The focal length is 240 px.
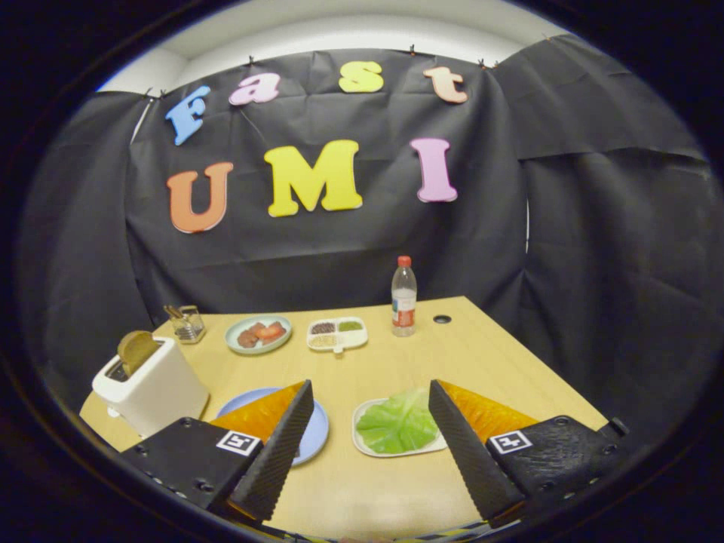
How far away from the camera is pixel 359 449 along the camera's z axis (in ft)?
0.853

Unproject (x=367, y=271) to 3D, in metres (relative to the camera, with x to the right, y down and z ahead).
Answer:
(0.021, 0.002, 0.941)

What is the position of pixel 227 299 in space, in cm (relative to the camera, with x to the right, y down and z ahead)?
(-55.3, 12.7, 87.8)

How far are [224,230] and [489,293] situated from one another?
115.2 centimetres

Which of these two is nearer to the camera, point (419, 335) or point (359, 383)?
point (359, 383)

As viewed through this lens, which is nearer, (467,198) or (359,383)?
(359,383)

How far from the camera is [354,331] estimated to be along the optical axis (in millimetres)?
638

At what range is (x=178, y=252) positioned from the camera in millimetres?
788

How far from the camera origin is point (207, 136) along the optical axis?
70.9cm

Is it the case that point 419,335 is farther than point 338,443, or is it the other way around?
point 419,335

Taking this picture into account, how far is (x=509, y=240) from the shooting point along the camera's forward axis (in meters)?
0.893

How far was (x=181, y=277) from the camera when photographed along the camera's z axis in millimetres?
810

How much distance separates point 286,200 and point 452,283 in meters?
0.779

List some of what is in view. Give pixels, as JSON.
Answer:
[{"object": "leafy greens", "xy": [398, 423]}]

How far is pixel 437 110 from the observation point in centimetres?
75.9

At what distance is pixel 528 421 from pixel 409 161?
95.6 centimetres

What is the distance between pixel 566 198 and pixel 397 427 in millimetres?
959

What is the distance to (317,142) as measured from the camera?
79.7 cm
